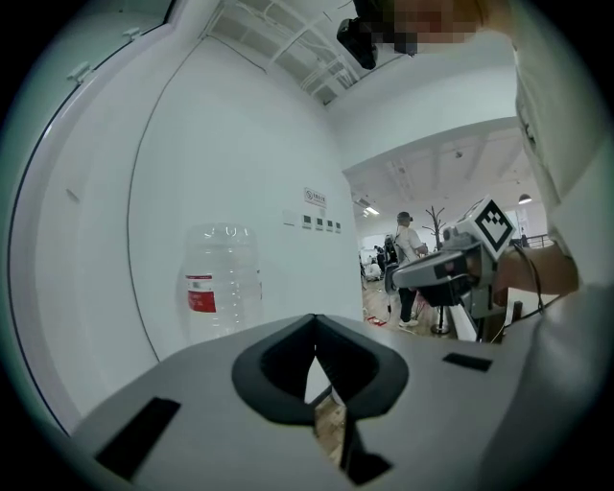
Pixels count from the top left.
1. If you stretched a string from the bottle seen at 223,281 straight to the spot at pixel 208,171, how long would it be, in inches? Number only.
21.0
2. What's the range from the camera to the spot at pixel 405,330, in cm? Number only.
177.7
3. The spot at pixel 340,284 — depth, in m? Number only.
1.217
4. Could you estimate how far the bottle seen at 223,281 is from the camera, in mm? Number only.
353
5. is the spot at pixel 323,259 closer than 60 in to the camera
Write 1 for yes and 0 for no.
1
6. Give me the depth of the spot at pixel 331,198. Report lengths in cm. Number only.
128.9
